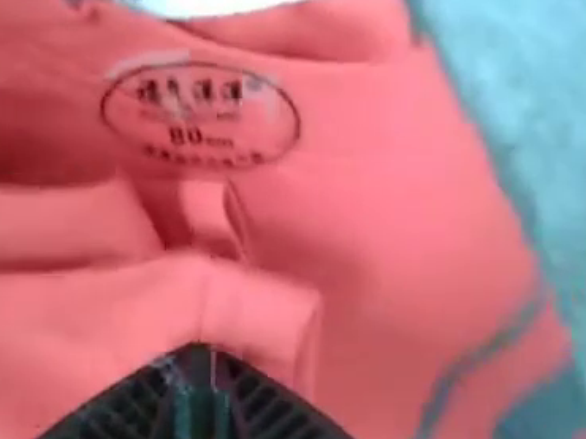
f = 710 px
Give me a length estimate for the round label at (187, 114).
around 0.033 m
What distance is the round label at (187, 114) from the camera at?
around 0.118 m
